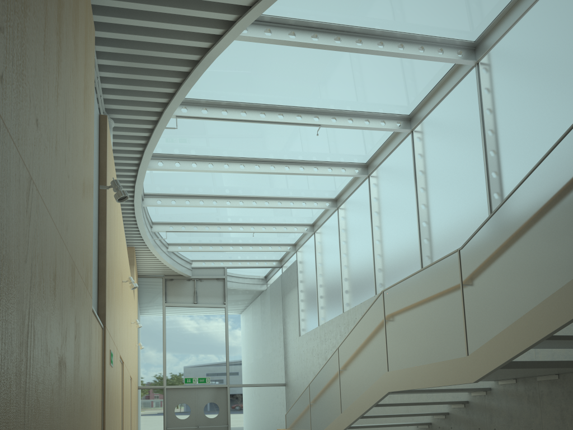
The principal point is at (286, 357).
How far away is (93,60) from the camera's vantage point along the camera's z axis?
3.45 metres

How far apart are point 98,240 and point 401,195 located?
591 cm

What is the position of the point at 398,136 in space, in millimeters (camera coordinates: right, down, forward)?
(2025, -3977, 8581)

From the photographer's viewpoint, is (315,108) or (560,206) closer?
(560,206)

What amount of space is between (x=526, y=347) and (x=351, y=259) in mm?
7381

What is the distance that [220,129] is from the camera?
795cm

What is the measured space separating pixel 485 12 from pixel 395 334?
13.8ft

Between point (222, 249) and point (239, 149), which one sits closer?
point (239, 149)

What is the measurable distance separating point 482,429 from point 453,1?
5.33m

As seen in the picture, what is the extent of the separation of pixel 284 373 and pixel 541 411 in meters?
10.9

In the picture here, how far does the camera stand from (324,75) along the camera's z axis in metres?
6.81

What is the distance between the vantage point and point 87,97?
123 inches

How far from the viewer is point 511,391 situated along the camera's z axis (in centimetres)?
591

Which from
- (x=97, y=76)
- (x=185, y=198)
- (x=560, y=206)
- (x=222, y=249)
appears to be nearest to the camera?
(x=560, y=206)

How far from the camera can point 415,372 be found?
5128 mm

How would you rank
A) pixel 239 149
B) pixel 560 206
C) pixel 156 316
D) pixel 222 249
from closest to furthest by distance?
pixel 560 206 → pixel 239 149 → pixel 222 249 → pixel 156 316

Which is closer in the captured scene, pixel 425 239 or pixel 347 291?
pixel 425 239

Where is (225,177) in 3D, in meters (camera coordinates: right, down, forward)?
(-1.24, -3.69, 9.73)

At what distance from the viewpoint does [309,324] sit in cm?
1351

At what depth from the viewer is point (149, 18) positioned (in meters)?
4.90

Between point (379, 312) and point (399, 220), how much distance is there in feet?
11.0

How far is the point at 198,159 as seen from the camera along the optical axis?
29.1ft

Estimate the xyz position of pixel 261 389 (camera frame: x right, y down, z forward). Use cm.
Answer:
(-84, 105, 1563)
